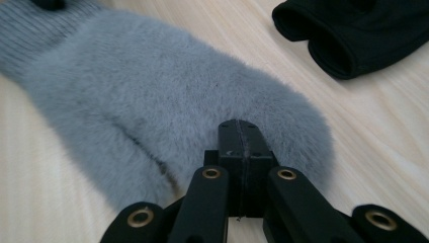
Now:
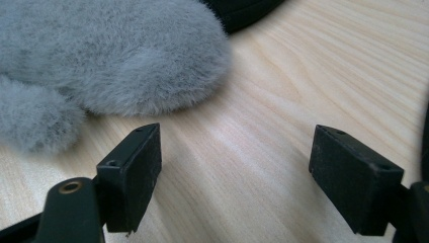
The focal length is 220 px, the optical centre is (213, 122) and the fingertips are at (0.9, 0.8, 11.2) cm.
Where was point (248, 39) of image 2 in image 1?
[371, 85]
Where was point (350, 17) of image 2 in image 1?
out of view
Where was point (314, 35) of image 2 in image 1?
out of view
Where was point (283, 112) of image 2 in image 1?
[404, 174]
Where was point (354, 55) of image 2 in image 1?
out of view
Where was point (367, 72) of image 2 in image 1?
out of view
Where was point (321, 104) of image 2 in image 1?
out of view
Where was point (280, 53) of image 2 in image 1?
[405, 107]
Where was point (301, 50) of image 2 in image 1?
[428, 108]
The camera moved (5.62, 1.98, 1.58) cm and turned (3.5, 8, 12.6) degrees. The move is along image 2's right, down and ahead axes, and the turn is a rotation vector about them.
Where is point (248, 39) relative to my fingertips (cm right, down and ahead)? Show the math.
In image 1: (371, 85)
Lens distortion: small
Corrected for the turn = (371, 85) rotated by (-3.5, -8, -12.6) degrees = (318, 74)
Disparity in x = 318 − 248 = 70 px
Pixels from centre = 318 − 213 = 105 px
Depth = (focal length × move right − pixels from centre × move ahead) / disparity = (220 × 5.62 − 105 × 1.58) / 70 = (1236.4 − 165.9) / 70 = 1070.5 / 70 = 15.3 cm
Right of the camera = (x − centre x) × depth / focal length = (248 − 213) × 15.3 / 220 = 2.4 cm
Down from the camera = (y − centre y) × depth / focal length = (39 − 122) × 15.3 / 220 = -5.8 cm
From the fingertips = (right, down, depth) − fingertips = (2.4, -5.8, 15.3) − (0.9, 0.8, 11.2) = (1.5, -6.6, 4.1) cm
Would closing now pinch that exact spot? no
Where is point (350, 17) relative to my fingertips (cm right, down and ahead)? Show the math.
In image 1: out of view, so can't triangulate
Depth ≈ 16.1 cm
Right of the camera = (x − centre x) × depth / focal length = (350 − 213) × 16.1 / 220 = 10.0 cm
Down from the camera = (y − centre y) × depth / focal length = (17 − 122) × 16.1 / 220 = -7.7 cm
From the fingertips = (right, down, depth) − fingertips = (10.0, -7.7, 16.1) − (0.9, 0.8, 11.2) = (9.1, -8.5, 4.9) cm
Would closing now pinch that exact spot? no
